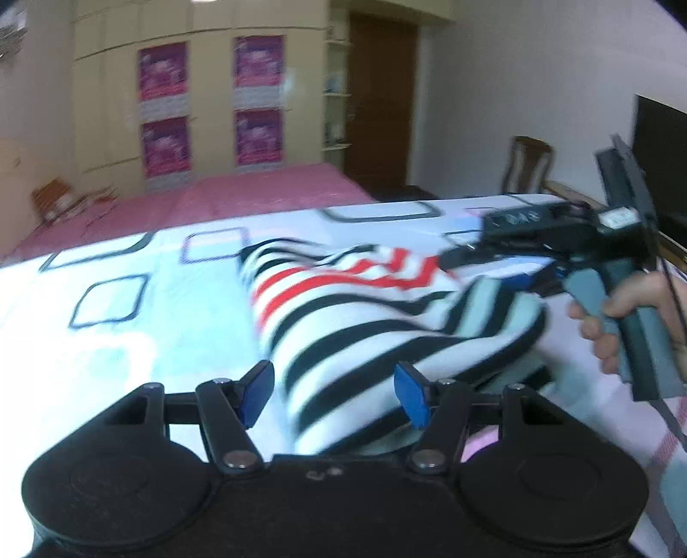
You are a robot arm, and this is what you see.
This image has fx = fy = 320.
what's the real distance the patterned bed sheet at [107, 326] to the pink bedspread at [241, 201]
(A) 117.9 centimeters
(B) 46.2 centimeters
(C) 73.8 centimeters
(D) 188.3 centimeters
A
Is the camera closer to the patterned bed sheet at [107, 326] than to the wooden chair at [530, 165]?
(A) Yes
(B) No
A
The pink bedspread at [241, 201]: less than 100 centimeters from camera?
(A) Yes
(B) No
B
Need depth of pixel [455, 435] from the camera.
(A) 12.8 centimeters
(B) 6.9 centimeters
B
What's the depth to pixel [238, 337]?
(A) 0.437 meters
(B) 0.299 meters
B
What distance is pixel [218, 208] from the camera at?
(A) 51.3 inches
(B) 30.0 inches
A
